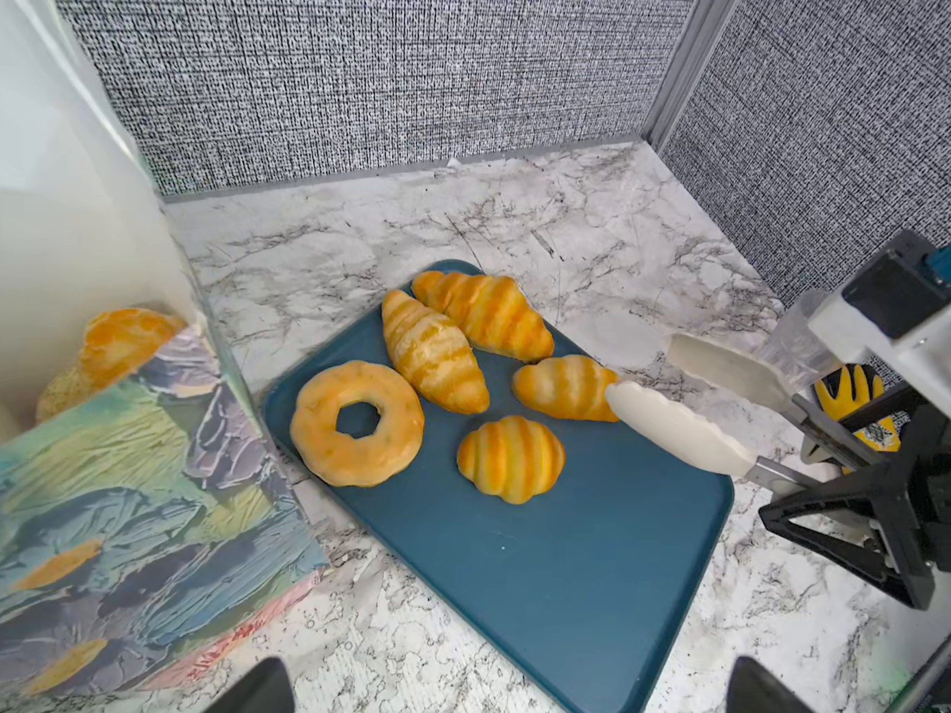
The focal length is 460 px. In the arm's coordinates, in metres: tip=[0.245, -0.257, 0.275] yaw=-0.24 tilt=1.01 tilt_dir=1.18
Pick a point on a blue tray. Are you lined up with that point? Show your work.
Blue tray: pixel (574, 572)
Spot straight below the gripper: (408, 702)
Offset right in the picture ≈ 0.127 m
Offset up in the picture ≈ 0.088 m
Picture right, in the arm's axes = (cos(yaw), sin(yaw)) = (cos(-0.24), sin(-0.24)) = (0.971, -0.238)
Picture up, in the arm's axes = (-sin(yaw), cos(yaw)) = (0.238, 0.971)
Move = offset right × picture right + offset up × picture up = 0.127 × (0.971, -0.238) + 0.088 × (0.238, 0.971) = (0.144, 0.055) m
New position = tip + move = (0.245, -0.257) + (0.144, 0.055) = (0.389, -0.202) m
Distance to move = √(0.144² + 0.055²) = 0.154 m
Lined up (within 0.02 m)? 0.154 ≥ 0.02, so no
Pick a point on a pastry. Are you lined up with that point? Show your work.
Pastry: pixel (432, 357)
Spot straight below the gripper: (408, 702)
Offset right in the picture ≈ -0.007 m, after correcting for the viewing angle (in raw pixels, the point is right of the landing spot)
Offset up in the picture ≈ 0.241 m
Picture right, in the arm's axes = (cos(yaw), sin(yaw)) = (cos(-0.24), sin(-0.24)) = (0.971, -0.238)
Picture up, in the arm's axes = (-sin(yaw), cos(yaw)) = (0.238, 0.971)
Move = offset right × picture right + offset up × picture up = -0.007 × (0.971, -0.238) + 0.241 × (0.238, 0.971) = (0.051, 0.236) m
New position = tip + move = (0.245, -0.257) + (0.051, 0.236) = (0.296, -0.021) m
Distance to move = √(0.051² + 0.236²) = 0.241 m
Lined up (within 0.02 m)? 0.241 ≥ 0.02, so no
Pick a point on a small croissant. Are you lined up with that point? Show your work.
Small croissant: pixel (510, 455)
Spot straight below the gripper: (408, 702)
Offset right in the picture ≈ 0.061 m
Offset up in the picture ≈ 0.160 m
Picture right, in the arm's axes = (cos(yaw), sin(yaw)) = (cos(-0.24), sin(-0.24)) = (0.971, -0.238)
Picture up, in the arm's axes = (-sin(yaw), cos(yaw)) = (0.238, 0.971)
Move = offset right × picture right + offset up × picture up = 0.061 × (0.971, -0.238) + 0.160 × (0.238, 0.971) = (0.097, 0.141) m
New position = tip + move = (0.245, -0.257) + (0.097, 0.141) = (0.342, -0.116) m
Distance to move = √(0.097² + 0.141²) = 0.171 m
Lined up (within 0.02 m)? 0.171 ≥ 0.02, so no
